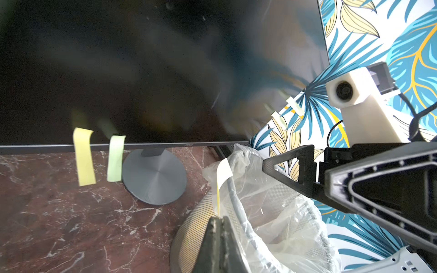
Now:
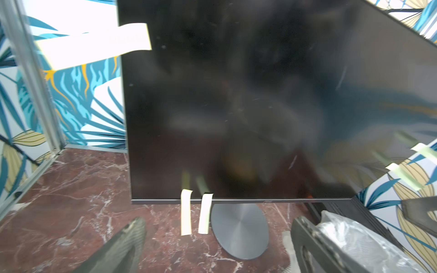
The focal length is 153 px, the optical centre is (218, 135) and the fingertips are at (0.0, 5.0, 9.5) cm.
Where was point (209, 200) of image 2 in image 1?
[120, 144]
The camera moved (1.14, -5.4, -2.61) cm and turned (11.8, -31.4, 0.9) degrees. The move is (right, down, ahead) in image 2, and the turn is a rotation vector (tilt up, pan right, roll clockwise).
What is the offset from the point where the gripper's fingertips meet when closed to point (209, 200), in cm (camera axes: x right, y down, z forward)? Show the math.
In image 1: (120, 144)
Lens distortion: small, but non-square pixels can throw off triangulation
Depth by eye ≈ 32.0 cm
Right of the camera ≈ -1.9 cm
Down from the camera ≈ 12.7 cm
Offset = (right, down, depth) − fingertips = (-1.9, 12.7, 32.0) − (0.0, 5.0, 9.5) = (-1.9, 7.7, 22.5) cm
Between the fingers? no
